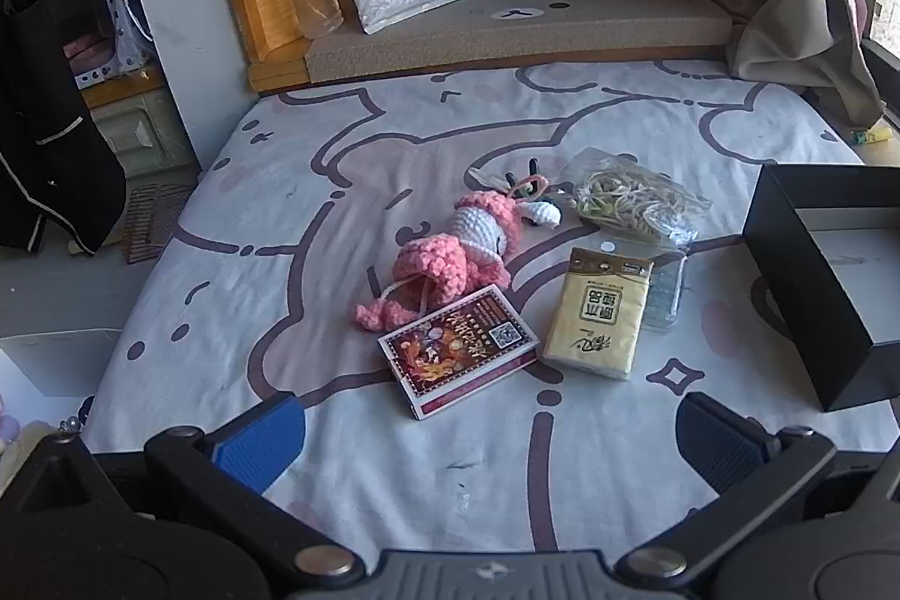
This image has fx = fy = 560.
### Scanning the image like a line of English text, which would you come to first, the yellow tissue pack or the pink crochet doll?
A) the yellow tissue pack
B) the pink crochet doll
B

### If a crop box centered on the yellow tissue pack were slid until it was centered on the pink crochet doll, would it slide left or right?
A) left
B) right
A

### A person stands in front of the camera, facing it. Which of their hands, left or right, is nearer to the empty black box at (892,289)?
A) left
B) right
A

